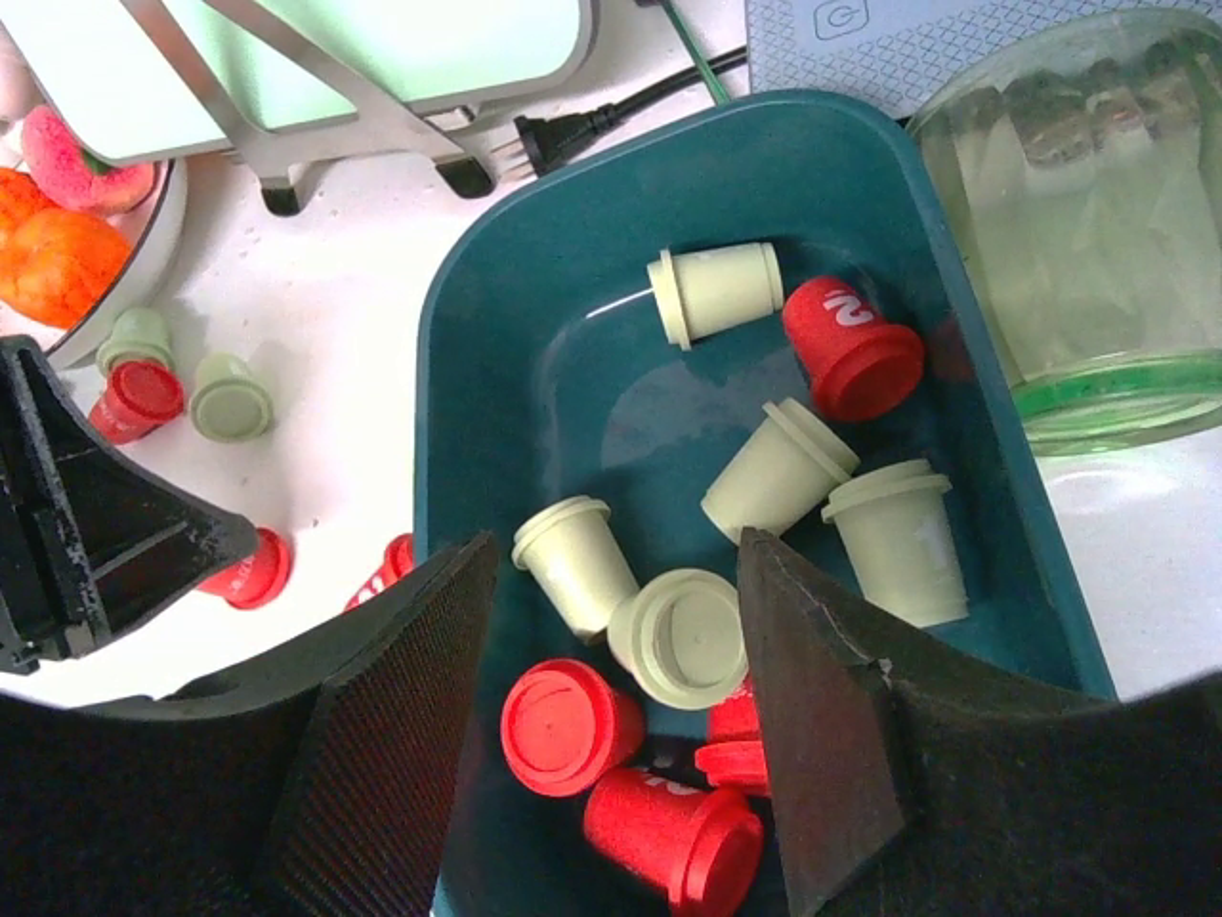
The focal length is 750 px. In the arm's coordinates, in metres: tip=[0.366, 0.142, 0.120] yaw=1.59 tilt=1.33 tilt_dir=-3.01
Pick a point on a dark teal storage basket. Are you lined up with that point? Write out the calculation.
Dark teal storage basket: pixel (554, 390)
Going straight down, the gripper lands at: (693, 619)
Gap right in the picture ~ -0.066 m
Gap up in the picture ~ 0.105 m
Picture right, in the arm's axes = (cos(yaw), sin(yaw)) = (cos(1.59), sin(1.59)) = (-0.019, 1.000)
Picture up, in the arm's axes = (-sin(yaw), cos(yaw)) = (-1.000, -0.019)
Move = gap right * picture right + gap up * picture up = -0.066 * (-0.019, 1.000) + 0.105 * (-1.000, -0.019) = (-0.104, -0.068) m
New position = tip + move = (0.366, 0.142) + (-0.104, -0.068) = (0.262, 0.074) m
Distance to move = sqrt((-0.104)**2 + (-0.068)**2) = 0.124 m
Lined up (within 0.02 m)? 0.124 >= 0.02, so no
